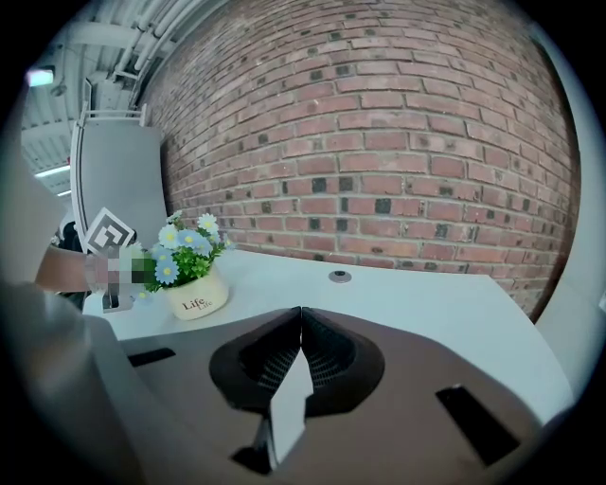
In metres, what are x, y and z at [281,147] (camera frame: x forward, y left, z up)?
(0.399, 0.065, 0.294)

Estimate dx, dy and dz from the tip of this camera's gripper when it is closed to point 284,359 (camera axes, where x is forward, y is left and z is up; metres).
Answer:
(-0.026, 0.005, -0.027)

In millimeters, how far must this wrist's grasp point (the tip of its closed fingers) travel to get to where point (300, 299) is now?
196

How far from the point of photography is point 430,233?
31.8 centimetres

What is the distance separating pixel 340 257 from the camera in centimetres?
44.4

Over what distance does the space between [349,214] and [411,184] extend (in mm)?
186

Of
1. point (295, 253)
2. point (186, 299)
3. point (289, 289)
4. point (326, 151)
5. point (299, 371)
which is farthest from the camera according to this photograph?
point (295, 253)

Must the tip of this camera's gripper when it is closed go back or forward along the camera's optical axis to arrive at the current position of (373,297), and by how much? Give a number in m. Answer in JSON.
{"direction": "forward", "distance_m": 0.169}

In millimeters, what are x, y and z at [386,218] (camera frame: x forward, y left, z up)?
(356, -230, 63)

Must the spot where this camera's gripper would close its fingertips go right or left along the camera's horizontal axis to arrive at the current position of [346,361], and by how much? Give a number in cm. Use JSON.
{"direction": "right", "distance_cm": 2.9}

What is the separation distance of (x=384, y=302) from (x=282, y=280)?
24.5 cm

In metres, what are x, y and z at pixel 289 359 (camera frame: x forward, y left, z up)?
(0.086, 0.010, -0.085)

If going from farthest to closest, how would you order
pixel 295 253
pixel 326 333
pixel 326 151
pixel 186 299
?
pixel 295 253 → pixel 326 151 → pixel 186 299 → pixel 326 333

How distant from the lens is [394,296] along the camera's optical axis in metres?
0.27

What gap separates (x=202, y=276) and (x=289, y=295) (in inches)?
7.23

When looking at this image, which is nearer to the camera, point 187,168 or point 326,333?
point 326,333

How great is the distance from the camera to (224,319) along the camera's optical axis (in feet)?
0.77

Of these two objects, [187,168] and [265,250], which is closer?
[265,250]

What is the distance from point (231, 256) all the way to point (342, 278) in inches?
16.39

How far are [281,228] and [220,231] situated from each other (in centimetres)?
34.8

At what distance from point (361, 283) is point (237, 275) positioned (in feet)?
1.11

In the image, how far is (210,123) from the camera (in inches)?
18.16

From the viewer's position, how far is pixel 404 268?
37.4 cm

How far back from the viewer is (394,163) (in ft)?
1.00

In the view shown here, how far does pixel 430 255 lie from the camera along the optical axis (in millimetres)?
333

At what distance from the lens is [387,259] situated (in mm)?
388

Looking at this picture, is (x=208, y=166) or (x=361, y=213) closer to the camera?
(x=361, y=213)
